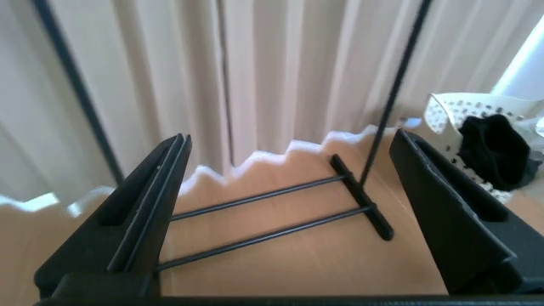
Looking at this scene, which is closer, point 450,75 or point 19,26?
point 19,26

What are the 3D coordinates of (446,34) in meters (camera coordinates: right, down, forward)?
(0.733, -0.478, 1.143)

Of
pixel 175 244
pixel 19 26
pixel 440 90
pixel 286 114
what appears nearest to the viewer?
pixel 19 26

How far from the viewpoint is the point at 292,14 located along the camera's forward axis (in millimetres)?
886

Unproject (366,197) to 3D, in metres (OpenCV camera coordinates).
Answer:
(0.372, 0.177, 1.059)

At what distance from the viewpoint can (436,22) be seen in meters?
1.080

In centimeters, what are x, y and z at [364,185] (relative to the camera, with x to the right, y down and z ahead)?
(39.3, 14.3, 114.9)

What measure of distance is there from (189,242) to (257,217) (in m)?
0.253

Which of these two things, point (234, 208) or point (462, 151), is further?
point (234, 208)

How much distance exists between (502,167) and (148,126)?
108.2 centimetres

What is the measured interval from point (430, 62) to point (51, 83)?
1.406m

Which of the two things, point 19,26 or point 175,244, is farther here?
point 175,244

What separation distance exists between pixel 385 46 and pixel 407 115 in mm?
480

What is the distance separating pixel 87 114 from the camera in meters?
0.555

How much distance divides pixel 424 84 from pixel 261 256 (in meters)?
1.072

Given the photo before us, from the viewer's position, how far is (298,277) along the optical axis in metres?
0.862

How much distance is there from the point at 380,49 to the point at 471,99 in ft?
1.350

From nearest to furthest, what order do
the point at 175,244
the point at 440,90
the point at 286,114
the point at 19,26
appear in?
1. the point at 19,26
2. the point at 175,244
3. the point at 286,114
4. the point at 440,90

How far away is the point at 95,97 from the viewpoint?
83.9cm

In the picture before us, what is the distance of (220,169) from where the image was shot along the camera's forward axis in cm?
114.3

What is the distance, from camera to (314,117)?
3.959 ft

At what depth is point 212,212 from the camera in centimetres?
103.5

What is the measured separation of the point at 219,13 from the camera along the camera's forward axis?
2.551 feet
